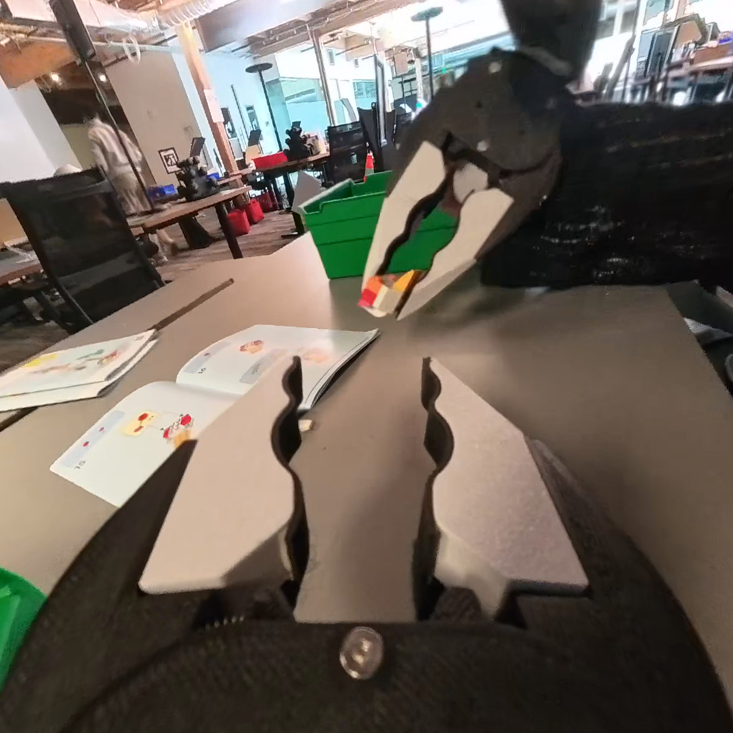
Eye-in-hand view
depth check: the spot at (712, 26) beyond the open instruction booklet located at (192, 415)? yes
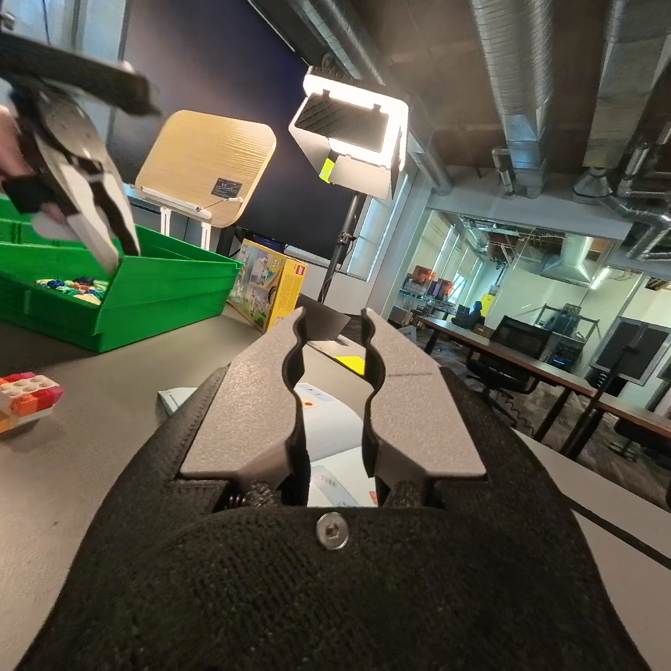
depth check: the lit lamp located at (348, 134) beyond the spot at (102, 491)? yes
